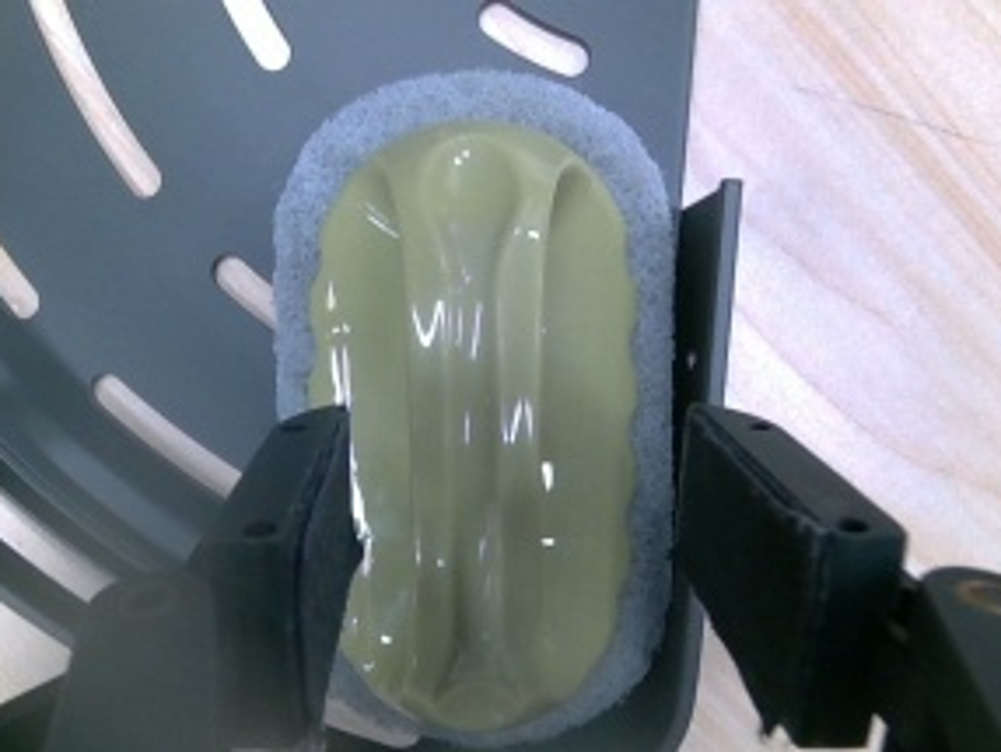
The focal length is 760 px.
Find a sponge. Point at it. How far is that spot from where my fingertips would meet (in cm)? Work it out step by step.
Where the fingertips would meet: pixel (510, 463), depth ≈ 11.2 cm
Sponge: pixel (481, 421), depth ≈ 11.5 cm
Forward = object depth - fingertip depth = 11.5 - 11.2 = 0.3 cm
Right of the fingertips ≈ -0.4 cm
Down from the fingertips ≈ -0.6 cm
Distance = √(forward² + right² + down²) = √(0.3² + (-0.4)² + (-0.6)²) = 0.8 cm
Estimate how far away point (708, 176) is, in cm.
16.8
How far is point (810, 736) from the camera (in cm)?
7.5
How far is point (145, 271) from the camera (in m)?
0.174
